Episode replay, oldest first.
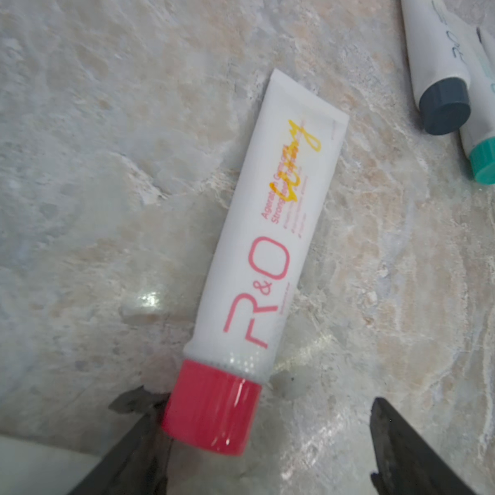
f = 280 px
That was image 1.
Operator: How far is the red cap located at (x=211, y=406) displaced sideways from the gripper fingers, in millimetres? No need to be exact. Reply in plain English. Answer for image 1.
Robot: Roughly 19 mm to the left for the red cap located at (x=211, y=406).
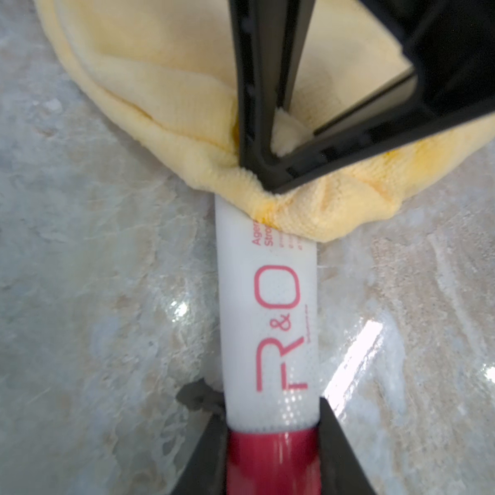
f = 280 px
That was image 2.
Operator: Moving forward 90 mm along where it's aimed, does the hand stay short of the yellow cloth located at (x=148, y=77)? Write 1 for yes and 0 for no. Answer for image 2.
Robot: 0
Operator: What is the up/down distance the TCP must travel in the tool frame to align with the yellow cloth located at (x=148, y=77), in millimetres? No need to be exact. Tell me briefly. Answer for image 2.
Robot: 95 mm up.
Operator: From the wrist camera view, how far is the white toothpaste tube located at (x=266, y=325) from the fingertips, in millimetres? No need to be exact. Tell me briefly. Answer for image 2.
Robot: My estimate: 33 mm.
